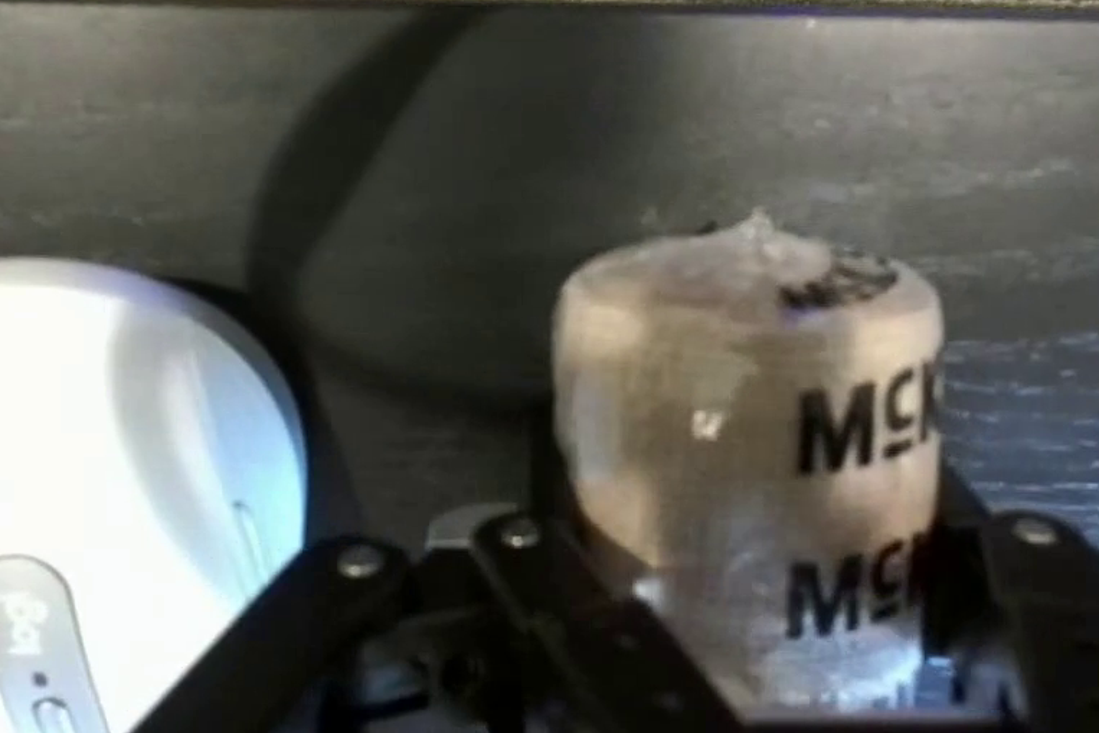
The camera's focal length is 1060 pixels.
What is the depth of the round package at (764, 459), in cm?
13.4
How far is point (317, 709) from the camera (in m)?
0.10
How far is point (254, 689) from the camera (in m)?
0.10
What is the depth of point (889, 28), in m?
0.15
